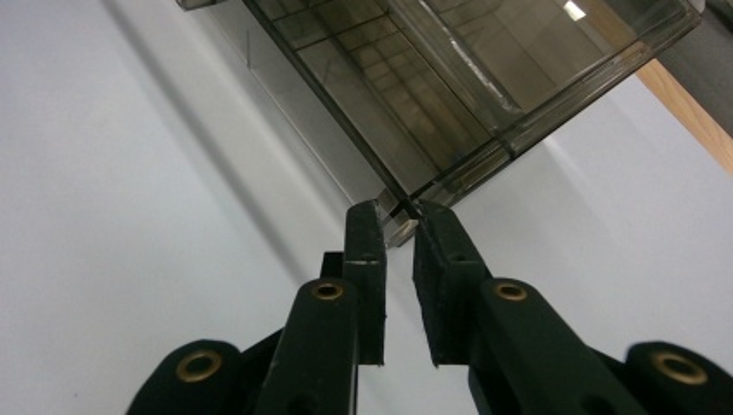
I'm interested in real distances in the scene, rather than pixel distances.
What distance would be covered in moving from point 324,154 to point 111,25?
0.450ft

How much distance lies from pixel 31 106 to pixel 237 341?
149 mm

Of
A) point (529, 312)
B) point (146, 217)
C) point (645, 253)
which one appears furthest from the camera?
point (645, 253)

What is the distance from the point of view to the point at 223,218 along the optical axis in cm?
18.2

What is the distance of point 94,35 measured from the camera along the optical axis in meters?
0.198

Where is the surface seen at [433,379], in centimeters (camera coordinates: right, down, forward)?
(3.2, 8.2, 17.9)

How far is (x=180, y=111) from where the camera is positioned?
0.195 m

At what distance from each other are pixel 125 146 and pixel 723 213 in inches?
15.08

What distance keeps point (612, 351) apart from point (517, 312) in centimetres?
19.2

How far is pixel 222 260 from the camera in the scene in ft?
0.573

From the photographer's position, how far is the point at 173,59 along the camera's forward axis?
8.05 inches

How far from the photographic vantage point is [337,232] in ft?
0.632

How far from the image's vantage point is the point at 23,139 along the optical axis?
17.2cm

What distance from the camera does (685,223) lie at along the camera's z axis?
25.4 cm

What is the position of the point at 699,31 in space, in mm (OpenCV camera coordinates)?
(1296, -681, 1455)

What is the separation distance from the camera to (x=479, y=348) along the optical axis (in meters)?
0.071

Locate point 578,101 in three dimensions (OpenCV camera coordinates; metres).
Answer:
(0.069, -0.034, 0.121)

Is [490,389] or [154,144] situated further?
[154,144]

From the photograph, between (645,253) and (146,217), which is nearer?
(146,217)

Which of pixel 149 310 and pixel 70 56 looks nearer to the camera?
pixel 149 310

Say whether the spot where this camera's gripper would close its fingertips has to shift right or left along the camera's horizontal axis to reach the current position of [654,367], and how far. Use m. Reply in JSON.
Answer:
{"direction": "right", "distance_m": 0.032}

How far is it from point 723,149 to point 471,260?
1.251ft

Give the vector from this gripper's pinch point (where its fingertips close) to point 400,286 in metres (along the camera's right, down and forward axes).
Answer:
(0.009, 0.034, 0.078)

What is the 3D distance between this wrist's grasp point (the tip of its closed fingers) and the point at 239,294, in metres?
0.095

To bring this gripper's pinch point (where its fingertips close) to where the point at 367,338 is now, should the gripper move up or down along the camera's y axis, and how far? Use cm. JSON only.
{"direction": "down", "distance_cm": 2.0}

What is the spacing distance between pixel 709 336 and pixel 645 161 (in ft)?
0.386

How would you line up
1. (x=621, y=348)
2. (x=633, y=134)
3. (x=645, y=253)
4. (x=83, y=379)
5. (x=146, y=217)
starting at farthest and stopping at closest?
1. (x=633, y=134)
2. (x=645, y=253)
3. (x=621, y=348)
4. (x=146, y=217)
5. (x=83, y=379)
